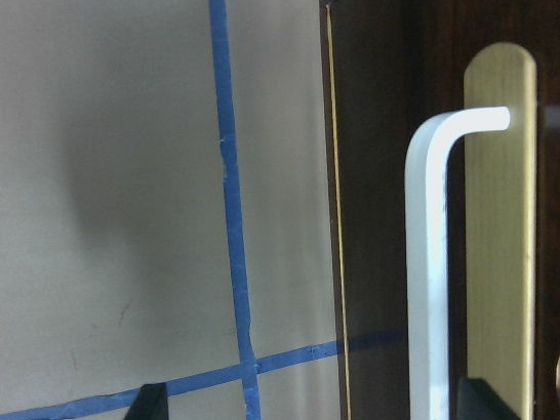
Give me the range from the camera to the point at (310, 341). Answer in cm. The depth is 31.8 cm.
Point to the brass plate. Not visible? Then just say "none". (502, 228)
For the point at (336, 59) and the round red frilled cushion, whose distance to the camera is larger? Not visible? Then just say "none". none
